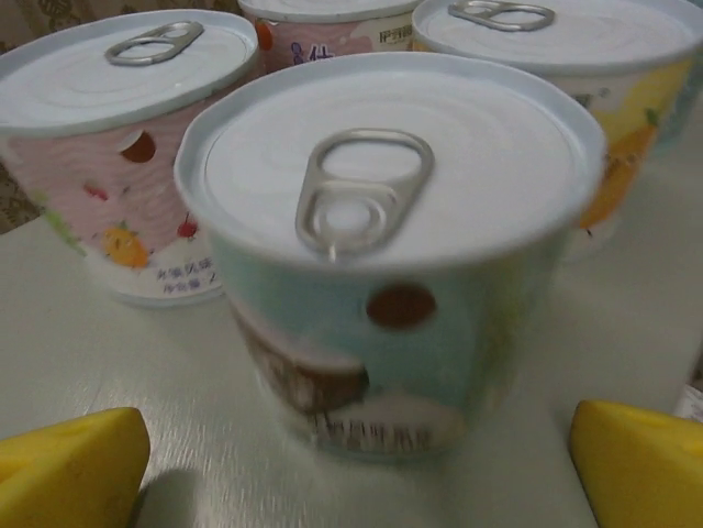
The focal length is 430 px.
Prompt: Wrist camera view: which way, up or down, to aim the gripper at the pale blue can @ [385, 286]?
Response: up

Prompt: How far sideways must you move the gripper to be aligned with the pale blue can @ [385, 286] in mm?
Response: right 3

Prompt: How far into the scene is the pale blue can @ [385, 286], counting from the camera in mm? Number only.
Response: 57

